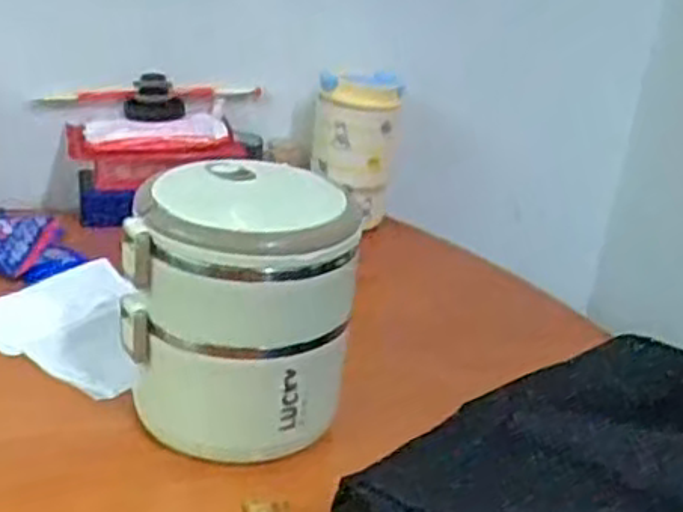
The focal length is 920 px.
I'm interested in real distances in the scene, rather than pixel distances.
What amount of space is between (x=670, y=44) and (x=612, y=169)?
0.173 m

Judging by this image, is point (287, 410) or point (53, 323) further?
point (53, 323)

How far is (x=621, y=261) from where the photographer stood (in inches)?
47.30

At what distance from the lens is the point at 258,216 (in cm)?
58.2

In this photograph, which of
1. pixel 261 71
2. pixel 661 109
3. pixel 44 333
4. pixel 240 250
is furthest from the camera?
pixel 661 109

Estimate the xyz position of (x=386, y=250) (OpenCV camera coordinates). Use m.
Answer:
(0.050, -0.006, 1.018)

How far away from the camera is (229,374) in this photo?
1.960 ft

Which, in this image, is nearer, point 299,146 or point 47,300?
point 47,300

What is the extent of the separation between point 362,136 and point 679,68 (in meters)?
0.418

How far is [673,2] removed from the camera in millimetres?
1094

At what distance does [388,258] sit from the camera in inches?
39.96

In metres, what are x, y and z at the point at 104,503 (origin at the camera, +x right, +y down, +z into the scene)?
(-0.150, 0.157, 0.577)

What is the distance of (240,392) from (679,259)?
71.9 cm

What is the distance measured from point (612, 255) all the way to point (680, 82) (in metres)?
0.242

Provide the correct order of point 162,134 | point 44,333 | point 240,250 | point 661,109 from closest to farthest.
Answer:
1. point 240,250
2. point 44,333
3. point 162,134
4. point 661,109

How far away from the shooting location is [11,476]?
591mm

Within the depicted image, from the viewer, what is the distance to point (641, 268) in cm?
118.0

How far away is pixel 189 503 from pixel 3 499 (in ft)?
0.382

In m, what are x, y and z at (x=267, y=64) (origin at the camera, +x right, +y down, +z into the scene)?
(-0.081, -0.211, 1.003)

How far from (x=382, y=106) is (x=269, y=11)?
176mm

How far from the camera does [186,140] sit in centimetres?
89.4

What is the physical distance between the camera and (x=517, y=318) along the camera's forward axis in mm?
883
